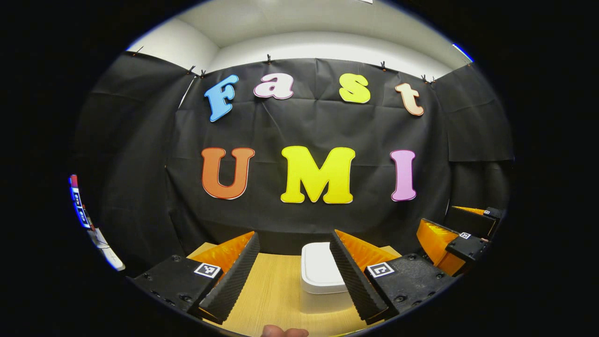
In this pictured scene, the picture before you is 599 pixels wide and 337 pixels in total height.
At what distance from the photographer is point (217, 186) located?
0.67 metres

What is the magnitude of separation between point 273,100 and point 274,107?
5.3 cm

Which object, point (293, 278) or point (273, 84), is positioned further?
point (273, 84)

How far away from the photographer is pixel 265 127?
0.71 meters

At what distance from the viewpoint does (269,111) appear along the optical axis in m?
0.71

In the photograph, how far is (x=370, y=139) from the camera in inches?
27.25

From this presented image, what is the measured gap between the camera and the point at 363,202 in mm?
639

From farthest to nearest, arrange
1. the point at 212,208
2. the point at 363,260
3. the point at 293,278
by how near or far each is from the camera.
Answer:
the point at 212,208 > the point at 293,278 > the point at 363,260

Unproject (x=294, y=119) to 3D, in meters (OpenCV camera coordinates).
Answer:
(-0.019, -0.298, 0.712)

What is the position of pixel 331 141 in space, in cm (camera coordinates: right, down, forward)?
(16.1, -16.5, 70.8)

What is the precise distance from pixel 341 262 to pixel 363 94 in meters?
0.94

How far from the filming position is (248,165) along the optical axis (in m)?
0.69

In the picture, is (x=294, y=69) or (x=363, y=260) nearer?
(x=363, y=260)

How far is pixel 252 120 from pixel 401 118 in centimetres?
85.9

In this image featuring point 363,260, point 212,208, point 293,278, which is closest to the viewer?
point 363,260

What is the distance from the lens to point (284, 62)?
735 millimetres

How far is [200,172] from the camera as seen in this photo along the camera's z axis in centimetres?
67.5

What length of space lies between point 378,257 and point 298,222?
619 mm

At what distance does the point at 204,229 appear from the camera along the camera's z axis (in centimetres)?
65.7

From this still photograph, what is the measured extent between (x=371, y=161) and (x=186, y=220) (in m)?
1.07

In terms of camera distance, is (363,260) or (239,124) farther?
(239,124)

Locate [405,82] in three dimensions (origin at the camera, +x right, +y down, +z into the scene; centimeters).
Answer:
(81.0, -76.2, 70.5)

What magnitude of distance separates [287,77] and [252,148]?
52.8 centimetres
